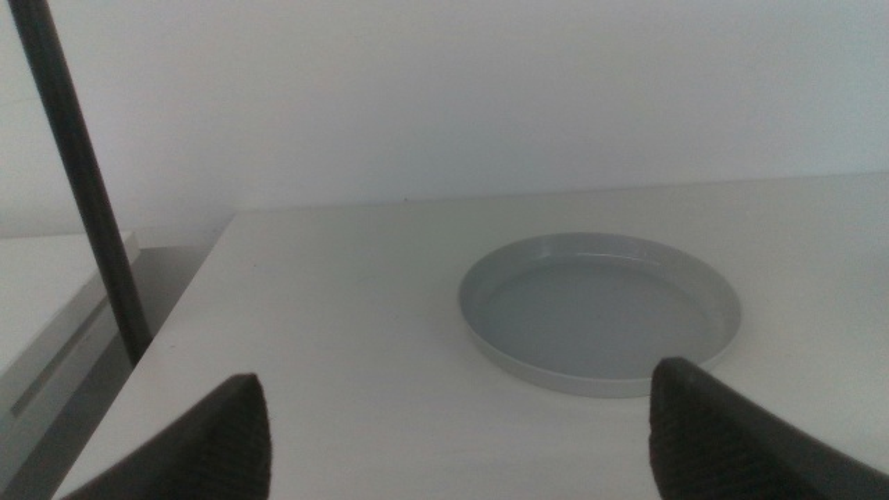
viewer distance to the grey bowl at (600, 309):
18 inches
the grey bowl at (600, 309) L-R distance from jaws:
4 inches right
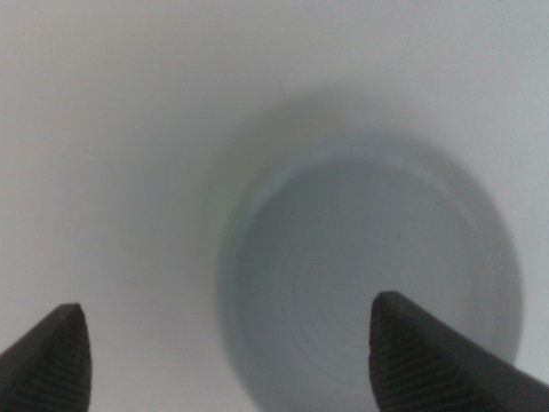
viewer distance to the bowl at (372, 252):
13 inches
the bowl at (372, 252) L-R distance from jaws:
4 inches right
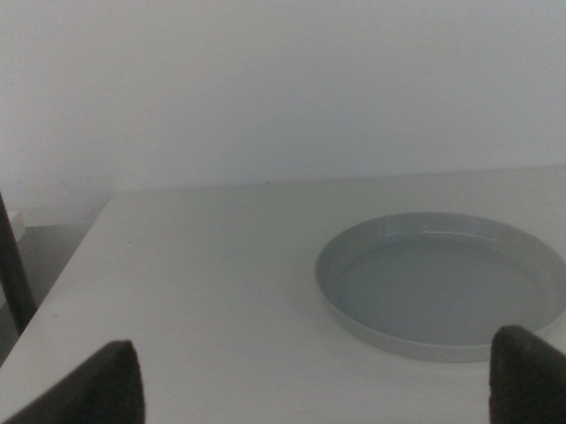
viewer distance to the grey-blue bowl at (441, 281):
18 inches
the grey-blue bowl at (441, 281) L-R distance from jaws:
4 inches right
